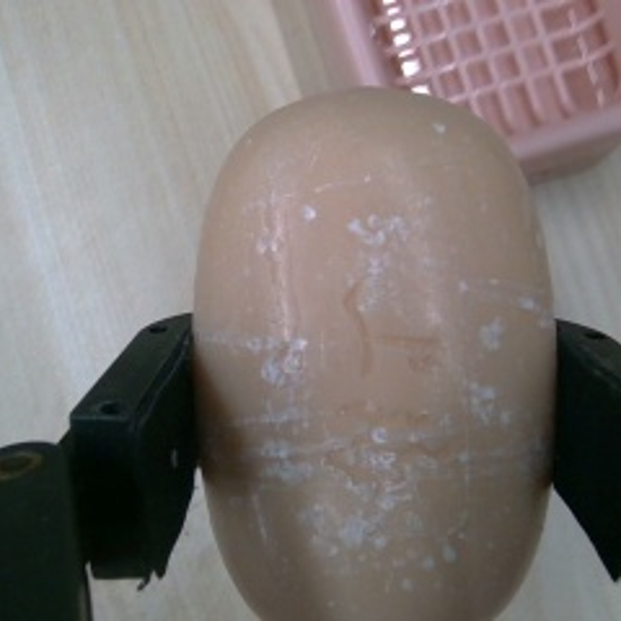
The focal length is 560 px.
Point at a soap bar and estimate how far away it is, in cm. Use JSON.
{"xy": [376, 350], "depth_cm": 7.0}
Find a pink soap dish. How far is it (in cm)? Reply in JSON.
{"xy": [557, 68], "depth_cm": 14.2}
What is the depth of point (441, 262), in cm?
7.2
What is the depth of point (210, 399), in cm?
8.0
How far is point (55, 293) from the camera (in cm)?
17.7
